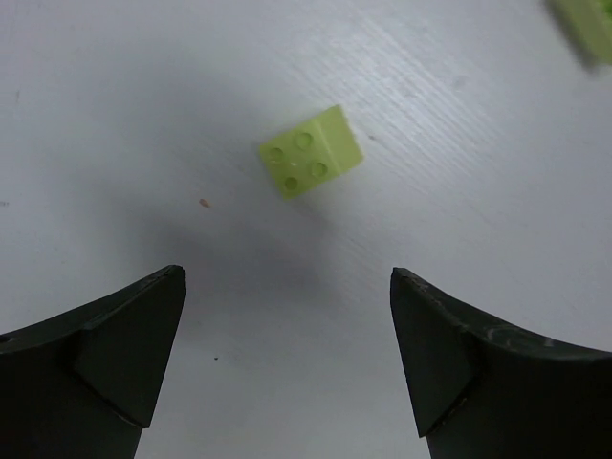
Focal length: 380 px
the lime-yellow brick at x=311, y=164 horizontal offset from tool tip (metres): 0.011 right
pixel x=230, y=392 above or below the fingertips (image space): below
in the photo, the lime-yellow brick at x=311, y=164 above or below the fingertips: above
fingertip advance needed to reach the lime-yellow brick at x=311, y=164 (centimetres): 6.4
